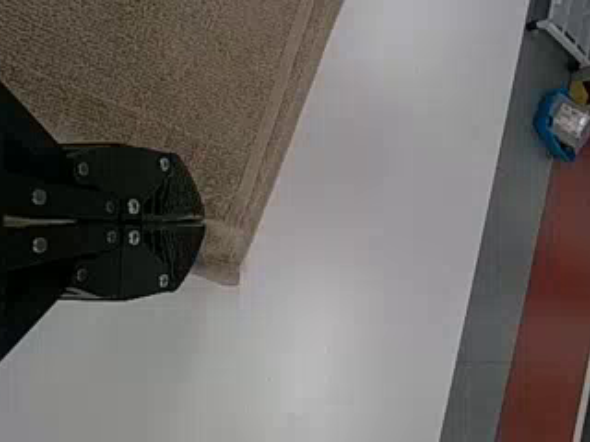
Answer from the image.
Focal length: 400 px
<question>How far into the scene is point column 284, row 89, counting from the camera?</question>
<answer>23.9 cm.</answer>
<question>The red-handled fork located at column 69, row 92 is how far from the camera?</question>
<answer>Not in the image.</answer>
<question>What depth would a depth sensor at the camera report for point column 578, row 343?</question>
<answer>209.4 cm.</answer>
